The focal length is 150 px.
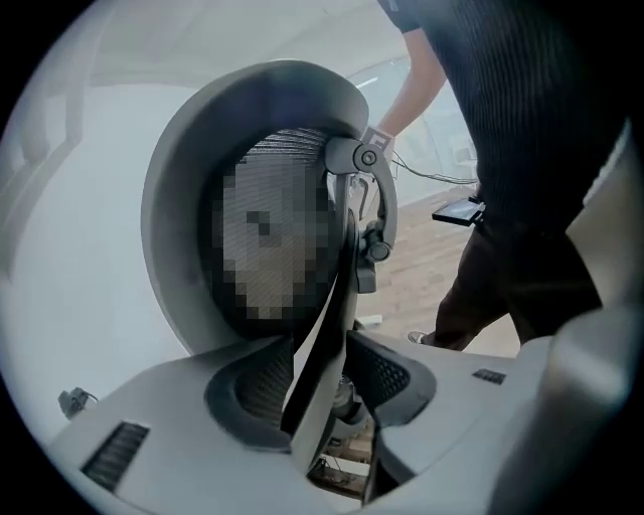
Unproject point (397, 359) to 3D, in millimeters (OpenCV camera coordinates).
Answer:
(39, 54, 65)

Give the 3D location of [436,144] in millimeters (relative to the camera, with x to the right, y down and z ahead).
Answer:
(1767, -1766, 1712)

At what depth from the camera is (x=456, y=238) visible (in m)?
1.300

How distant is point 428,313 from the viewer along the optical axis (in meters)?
1.000

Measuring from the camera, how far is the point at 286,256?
111 mm

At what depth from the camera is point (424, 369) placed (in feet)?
0.180

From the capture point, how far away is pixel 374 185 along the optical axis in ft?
1.004

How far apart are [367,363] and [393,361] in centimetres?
2.4

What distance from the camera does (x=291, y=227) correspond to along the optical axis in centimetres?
11.0

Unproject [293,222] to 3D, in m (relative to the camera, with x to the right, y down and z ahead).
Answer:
(-0.022, -0.026, 0.110)

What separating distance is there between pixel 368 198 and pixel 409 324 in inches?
44.45

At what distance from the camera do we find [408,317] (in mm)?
1093

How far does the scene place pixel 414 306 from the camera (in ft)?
3.706

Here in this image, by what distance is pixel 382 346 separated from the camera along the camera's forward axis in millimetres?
82
